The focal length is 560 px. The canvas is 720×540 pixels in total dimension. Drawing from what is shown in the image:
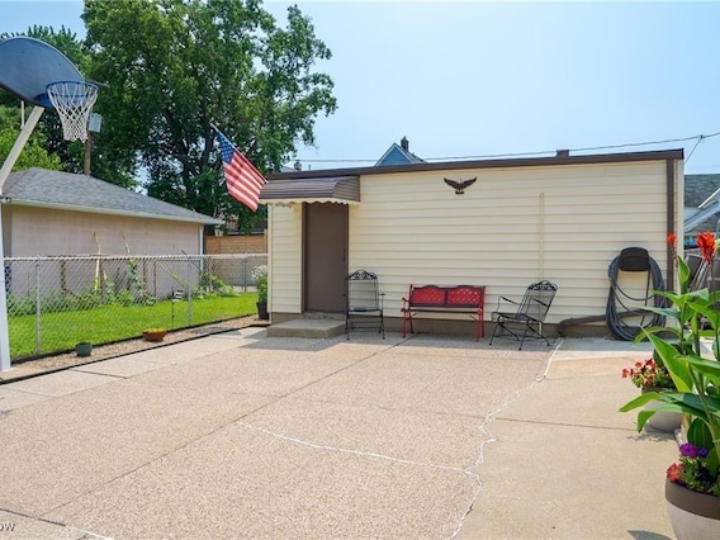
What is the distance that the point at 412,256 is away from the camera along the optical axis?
937cm

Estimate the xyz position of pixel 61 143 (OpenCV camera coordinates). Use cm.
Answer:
(-1644, -694, 3049)

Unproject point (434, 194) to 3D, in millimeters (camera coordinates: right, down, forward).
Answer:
(1217, -1238, 9203)

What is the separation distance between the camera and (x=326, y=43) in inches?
1155

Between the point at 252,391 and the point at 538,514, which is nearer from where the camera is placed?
the point at 538,514

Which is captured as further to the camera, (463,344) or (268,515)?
(463,344)

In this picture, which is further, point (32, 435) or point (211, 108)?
point (211, 108)

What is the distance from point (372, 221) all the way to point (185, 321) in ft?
14.8

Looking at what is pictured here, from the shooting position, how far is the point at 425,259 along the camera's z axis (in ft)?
30.5

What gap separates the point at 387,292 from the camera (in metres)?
9.57

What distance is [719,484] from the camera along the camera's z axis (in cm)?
224

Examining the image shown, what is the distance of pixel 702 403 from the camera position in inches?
91.5

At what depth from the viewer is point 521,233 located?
8743mm

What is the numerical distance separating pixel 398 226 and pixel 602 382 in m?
4.62

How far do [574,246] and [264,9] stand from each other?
23.4 metres

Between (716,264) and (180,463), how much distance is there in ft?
19.5

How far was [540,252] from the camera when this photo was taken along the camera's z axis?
28.3ft

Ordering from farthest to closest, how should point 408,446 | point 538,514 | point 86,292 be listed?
point 86,292 > point 408,446 > point 538,514

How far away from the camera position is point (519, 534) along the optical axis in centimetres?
272

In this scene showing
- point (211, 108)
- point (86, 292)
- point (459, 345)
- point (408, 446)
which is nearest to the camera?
point (408, 446)

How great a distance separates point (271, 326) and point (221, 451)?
5478 millimetres

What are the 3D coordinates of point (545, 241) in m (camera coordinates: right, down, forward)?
(2.84, -0.44, 8.61)

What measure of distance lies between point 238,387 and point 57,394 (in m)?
1.80
